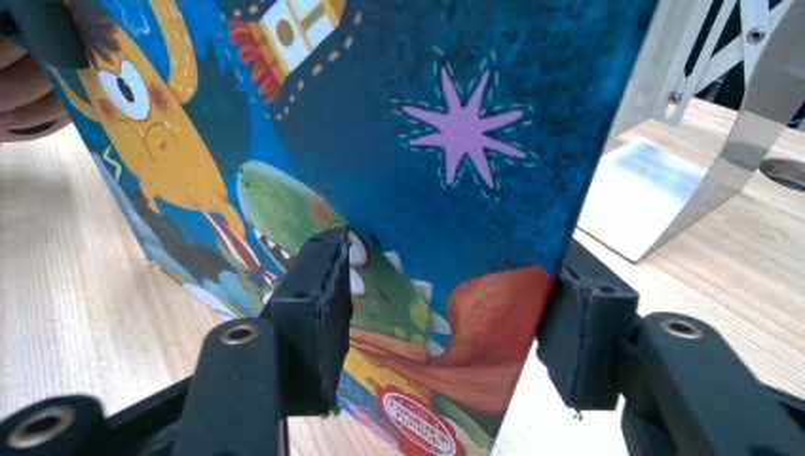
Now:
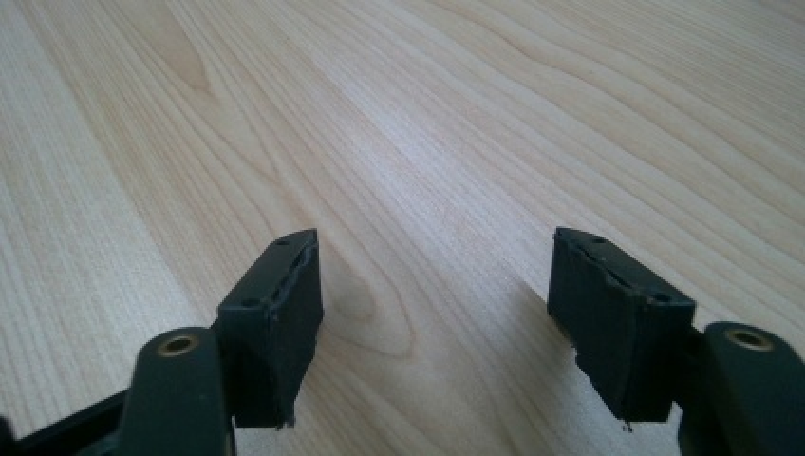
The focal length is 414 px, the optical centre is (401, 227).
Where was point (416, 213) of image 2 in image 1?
out of view
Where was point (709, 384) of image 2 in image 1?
on the gripper
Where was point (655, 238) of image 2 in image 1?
out of view
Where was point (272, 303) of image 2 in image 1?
on the gripper
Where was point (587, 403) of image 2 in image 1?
out of view
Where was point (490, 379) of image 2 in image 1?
out of view
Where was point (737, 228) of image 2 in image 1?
out of view
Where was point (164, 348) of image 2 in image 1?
on the gripper
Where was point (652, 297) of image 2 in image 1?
on the gripper
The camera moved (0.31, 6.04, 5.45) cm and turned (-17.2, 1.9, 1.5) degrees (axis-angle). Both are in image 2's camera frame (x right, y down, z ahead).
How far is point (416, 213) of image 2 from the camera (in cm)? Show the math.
Match in image 1: out of view, so can't triangulate
Estimated depth ~ 12.4 cm
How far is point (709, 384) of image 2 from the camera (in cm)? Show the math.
Match in image 1: it moves with the camera, so can't triangulate
Estimated depth ~ 5.7 cm
